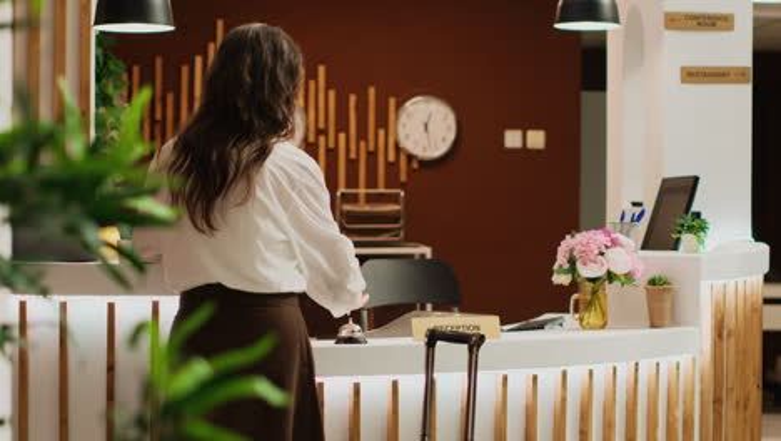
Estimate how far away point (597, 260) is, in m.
3.922
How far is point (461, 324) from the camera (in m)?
3.385
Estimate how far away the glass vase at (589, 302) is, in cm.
396.9
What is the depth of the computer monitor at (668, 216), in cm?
455.5
